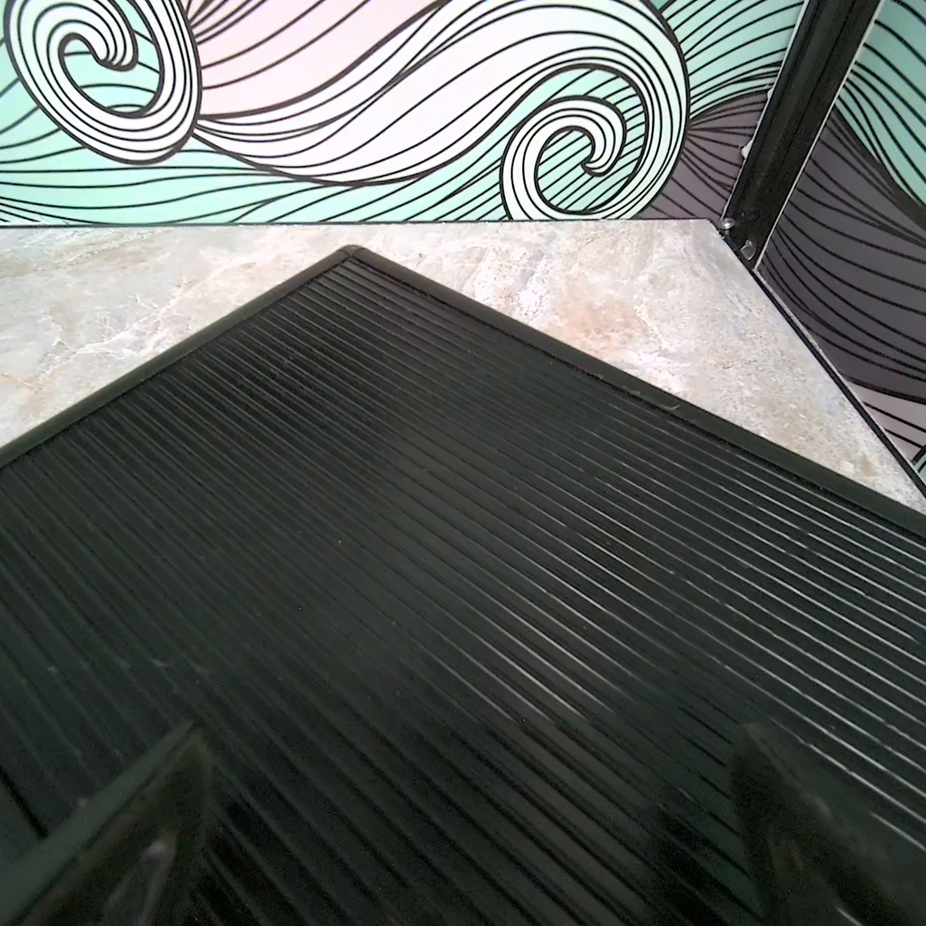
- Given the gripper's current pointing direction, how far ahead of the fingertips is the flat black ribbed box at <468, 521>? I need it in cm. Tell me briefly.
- Looks like 7.1 centimetres.
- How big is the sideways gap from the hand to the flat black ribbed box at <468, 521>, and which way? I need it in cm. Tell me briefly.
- From here, 0.2 centimetres to the right.
